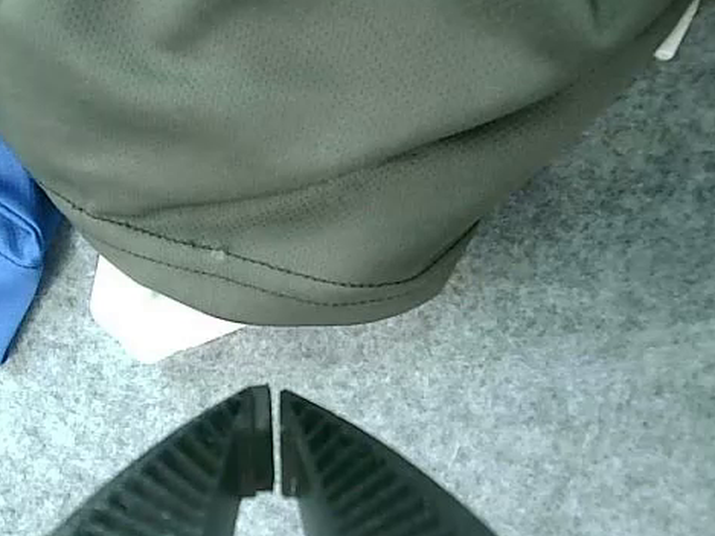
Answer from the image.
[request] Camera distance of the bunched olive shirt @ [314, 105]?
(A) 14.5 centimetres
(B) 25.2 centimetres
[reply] (A) 14.5 centimetres
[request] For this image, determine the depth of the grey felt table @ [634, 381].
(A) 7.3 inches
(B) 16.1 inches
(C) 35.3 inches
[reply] (A) 7.3 inches
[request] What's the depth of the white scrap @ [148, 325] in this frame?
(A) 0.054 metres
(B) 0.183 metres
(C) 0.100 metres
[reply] (B) 0.183 metres
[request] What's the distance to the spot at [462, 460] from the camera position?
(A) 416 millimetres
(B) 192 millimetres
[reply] (B) 192 millimetres
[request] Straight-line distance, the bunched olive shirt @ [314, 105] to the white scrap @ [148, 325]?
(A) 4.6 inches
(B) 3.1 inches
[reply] (B) 3.1 inches
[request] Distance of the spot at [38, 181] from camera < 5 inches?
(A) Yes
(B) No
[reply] (B) No
